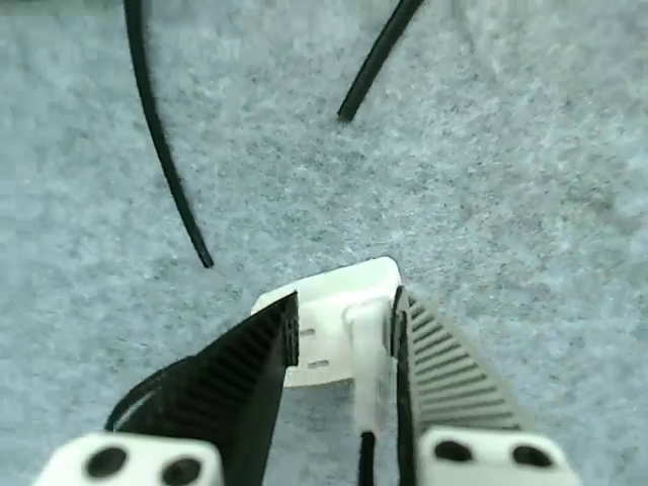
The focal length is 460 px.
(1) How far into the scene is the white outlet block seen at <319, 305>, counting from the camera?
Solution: ~136 mm.
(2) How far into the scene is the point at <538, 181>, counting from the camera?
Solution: ~129 mm.
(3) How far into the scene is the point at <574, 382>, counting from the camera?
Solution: ~170 mm.
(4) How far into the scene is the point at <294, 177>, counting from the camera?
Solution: ~133 mm.
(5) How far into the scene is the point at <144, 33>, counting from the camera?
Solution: ~114 mm.
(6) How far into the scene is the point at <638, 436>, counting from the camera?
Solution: ~184 mm.
